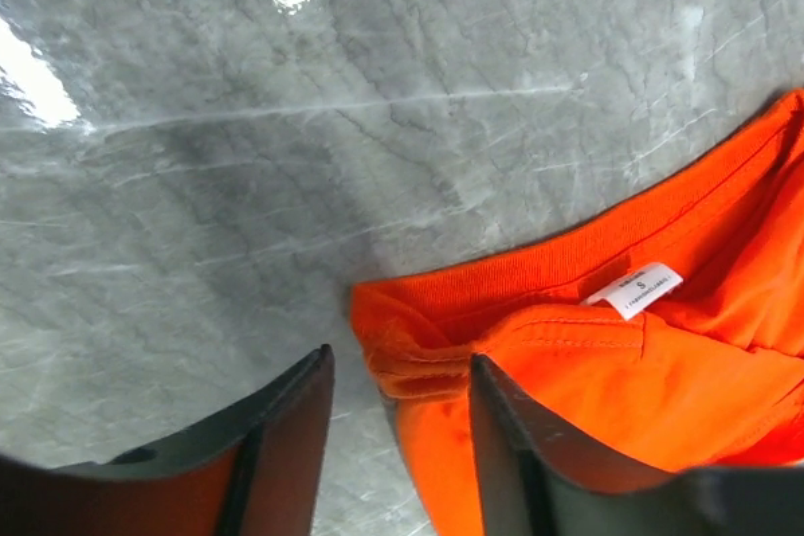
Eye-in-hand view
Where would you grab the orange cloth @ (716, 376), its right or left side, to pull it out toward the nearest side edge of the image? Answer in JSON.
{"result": "right"}
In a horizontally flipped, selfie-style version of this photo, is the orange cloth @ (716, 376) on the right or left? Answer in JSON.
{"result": "left"}
